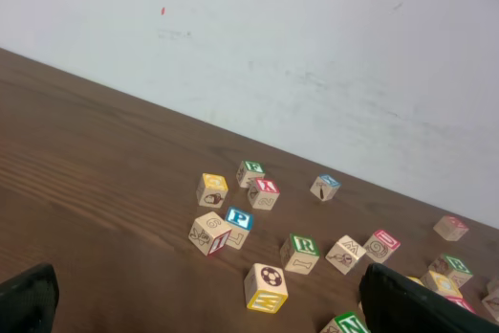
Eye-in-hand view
Query: Am I, at my fingertips, closer than 0.6 meters to the pale yellow cube near 211,190? Yes or no?
Result: yes
Query: Give the straight-line distance between the blue-faced cube near 239,219 and the tool tip. (Unit: m) Number only.
Result: 0.253
